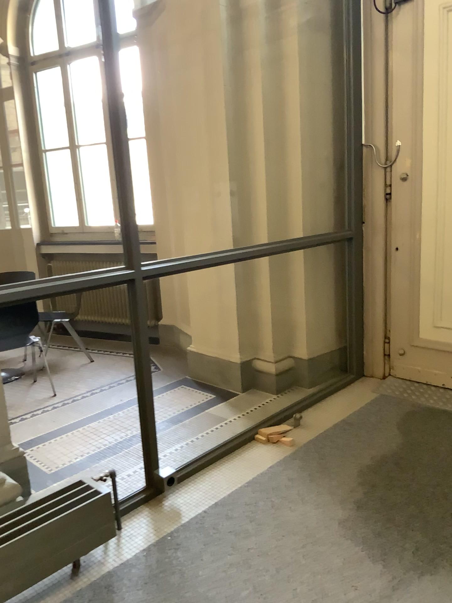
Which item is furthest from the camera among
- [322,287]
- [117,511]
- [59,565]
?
[322,287]

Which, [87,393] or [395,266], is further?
[87,393]

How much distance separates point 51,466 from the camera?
2.88m

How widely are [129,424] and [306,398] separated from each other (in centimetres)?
124

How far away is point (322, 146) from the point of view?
3.64 m

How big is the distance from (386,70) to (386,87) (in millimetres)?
107

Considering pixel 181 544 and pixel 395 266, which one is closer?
pixel 181 544

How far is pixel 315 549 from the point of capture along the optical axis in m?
2.08

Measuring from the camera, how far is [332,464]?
2.72 meters

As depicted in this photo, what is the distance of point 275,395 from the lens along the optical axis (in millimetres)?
3688

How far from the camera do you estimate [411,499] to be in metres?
2.37

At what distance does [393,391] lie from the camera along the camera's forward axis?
3.66 metres

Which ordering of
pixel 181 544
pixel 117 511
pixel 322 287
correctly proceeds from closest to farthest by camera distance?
pixel 181 544
pixel 117 511
pixel 322 287

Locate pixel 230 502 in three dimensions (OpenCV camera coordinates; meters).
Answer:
(0.02, 0.98, 2.44)

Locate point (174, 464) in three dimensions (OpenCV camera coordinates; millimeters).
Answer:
(-282, 878, 2688)

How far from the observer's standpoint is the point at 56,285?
204 cm

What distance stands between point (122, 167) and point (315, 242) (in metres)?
1.66

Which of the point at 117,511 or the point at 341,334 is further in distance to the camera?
the point at 341,334

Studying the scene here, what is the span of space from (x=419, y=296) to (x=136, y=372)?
220 centimetres

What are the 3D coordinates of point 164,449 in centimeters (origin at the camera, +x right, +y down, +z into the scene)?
(-36, 88, 294)

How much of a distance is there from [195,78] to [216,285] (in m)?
1.50

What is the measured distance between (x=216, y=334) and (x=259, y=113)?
5.47 feet

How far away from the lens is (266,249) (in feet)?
9.82
